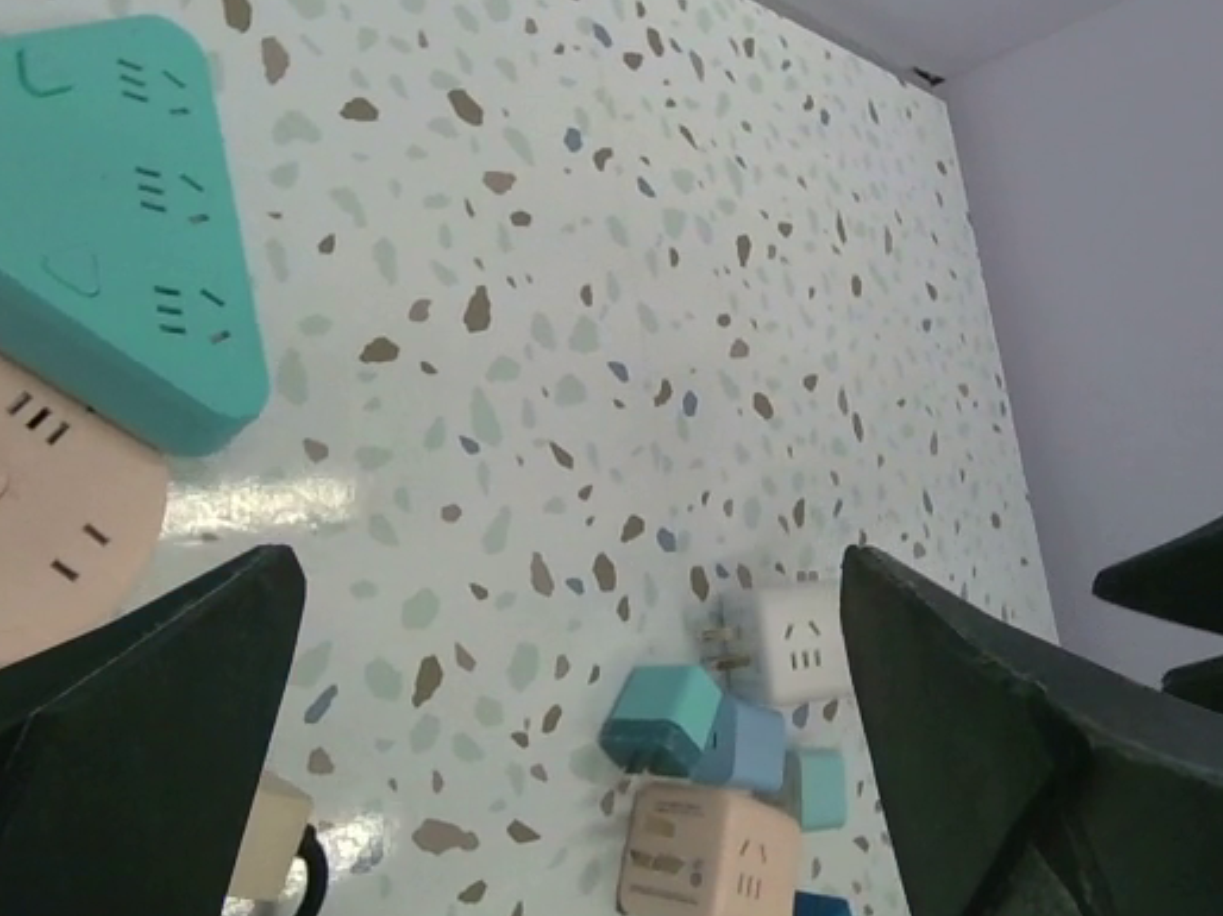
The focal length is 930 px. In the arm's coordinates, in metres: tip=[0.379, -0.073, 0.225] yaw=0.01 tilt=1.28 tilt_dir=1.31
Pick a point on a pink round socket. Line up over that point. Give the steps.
Pink round socket: pixel (1, 512)
Spot straight below the gripper: (134, 642)
Offset right in the image ≈ -0.050 m
Offset up in the image ≈ 0.029 m
Image right, in the arm's axes = (cos(yaw), sin(yaw)) = (cos(0.01), sin(0.01)) = (1.000, 0.010)
Image up, in the arm's axes = (-sin(yaw), cos(yaw)) = (-0.010, 1.000)
Move = offset right · image right + offset up · image up = -0.050 · (1.000, 0.010) + 0.029 · (-0.010, 1.000) = (-0.050, 0.029) m
New position = tip + move = (0.379, -0.073) + (-0.050, 0.029) = (0.329, -0.044) m
Distance to move = √((-0.050)² + 0.029²) = 0.058 m
Lined up to begin with (within 0.02 m)? 0.058 ≥ 0.02, so no
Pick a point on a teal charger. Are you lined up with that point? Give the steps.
Teal charger: pixel (39, 186)
Spot straight below the gripper: (134, 642)
Offset right in the image ≈ -0.062 m
Offset up in the image ≈ 0.114 m
Image right, in the arm's axes = (cos(yaw), sin(yaw)) = (cos(0.01), sin(0.01)) = (1.000, 0.010)
Image up, in the arm's axes = (-sin(yaw), cos(yaw)) = (-0.010, 1.000)
Move = offset right · image right + offset up · image up = -0.062 · (1.000, 0.010) + 0.114 · (-0.010, 1.000) = (-0.063, 0.113) m
New position = tip + move = (0.379, -0.073) + (-0.063, 0.113) = (0.316, 0.040) m
Distance to move = √((-0.063)² + 0.113²) = 0.129 m
Lined up (within 0.02 m)? 0.129 ≥ 0.02, so no
